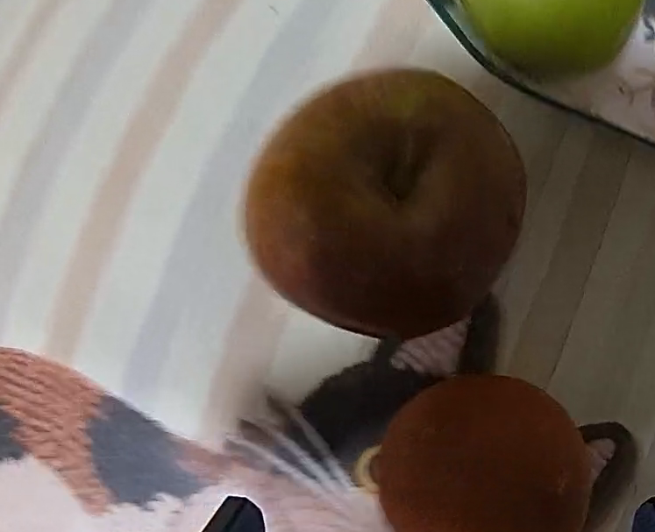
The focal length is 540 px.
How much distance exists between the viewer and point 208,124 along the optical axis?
0.172m

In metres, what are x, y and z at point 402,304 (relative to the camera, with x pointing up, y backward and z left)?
(-0.008, -0.110, -0.016)

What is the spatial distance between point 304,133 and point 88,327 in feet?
0.342

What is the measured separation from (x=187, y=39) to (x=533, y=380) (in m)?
0.166

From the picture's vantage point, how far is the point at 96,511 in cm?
16.0

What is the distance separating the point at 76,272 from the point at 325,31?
114mm

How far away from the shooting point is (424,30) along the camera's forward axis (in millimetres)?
170

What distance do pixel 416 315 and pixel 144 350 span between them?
9.5 centimetres

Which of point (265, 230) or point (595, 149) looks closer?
point (265, 230)

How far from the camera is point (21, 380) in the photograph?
0.168 meters

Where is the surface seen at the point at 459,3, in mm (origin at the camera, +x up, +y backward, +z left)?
(76, -137, -33)

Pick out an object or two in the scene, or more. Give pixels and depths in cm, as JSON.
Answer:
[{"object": "round rust-brown fruit", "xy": [487, 474], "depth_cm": 10.4}, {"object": "printed calico cat", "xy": [110, 487], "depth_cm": 16.0}, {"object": "larger dark brown apple", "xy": [386, 198], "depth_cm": 10.7}]

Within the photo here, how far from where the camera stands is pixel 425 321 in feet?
0.377

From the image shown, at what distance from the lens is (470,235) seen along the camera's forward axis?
0.358 ft

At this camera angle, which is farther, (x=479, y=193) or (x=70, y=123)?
(x=70, y=123)

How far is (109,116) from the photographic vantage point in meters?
0.177

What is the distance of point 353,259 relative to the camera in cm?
10.8

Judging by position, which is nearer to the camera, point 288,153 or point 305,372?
point 288,153
